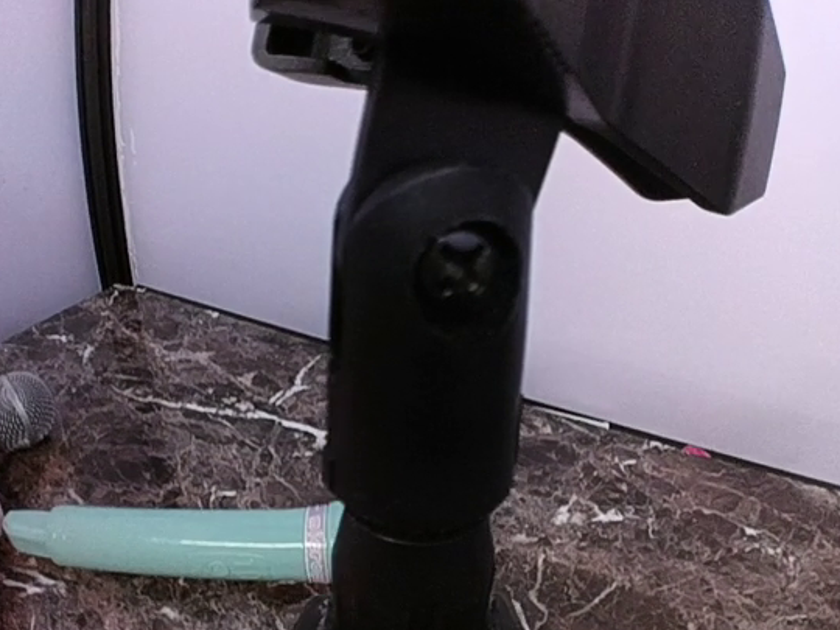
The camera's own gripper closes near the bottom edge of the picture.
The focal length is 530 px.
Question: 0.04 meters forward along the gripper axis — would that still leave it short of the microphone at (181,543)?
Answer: Yes.

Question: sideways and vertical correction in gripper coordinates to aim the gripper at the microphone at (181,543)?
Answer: The in-plane displacement from the gripper axis to the microphone at (181,543) amounts to 10.0 centimeters to the left and 8.4 centimeters down.

